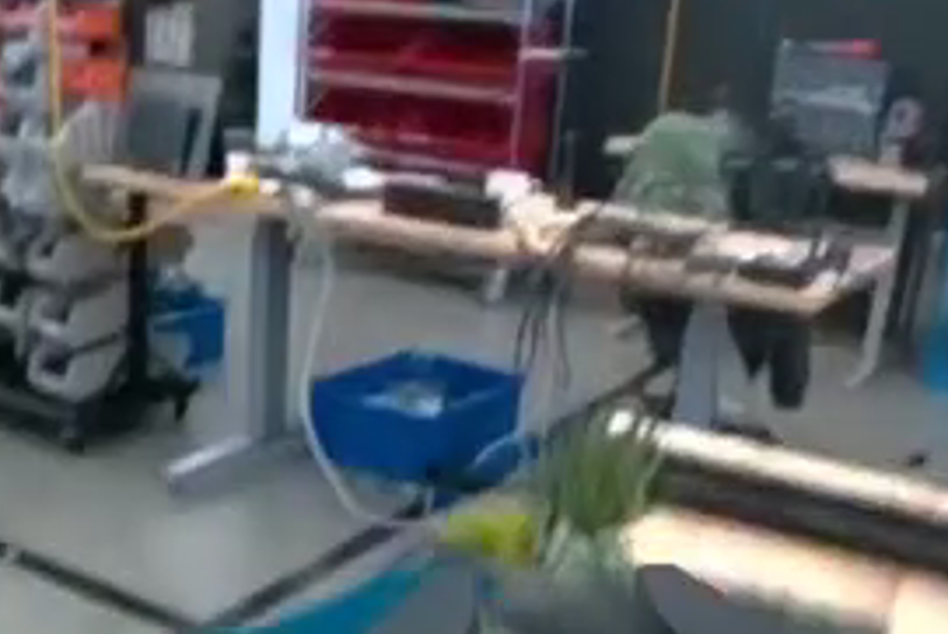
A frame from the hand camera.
**Tell me the distance between the camera and the blue bin at 414,411. In feet, please. No need to be exact.**
11 feet

**the blue bin at 414,411 how wide
In feet, please. No need to be exact.**
2 feet

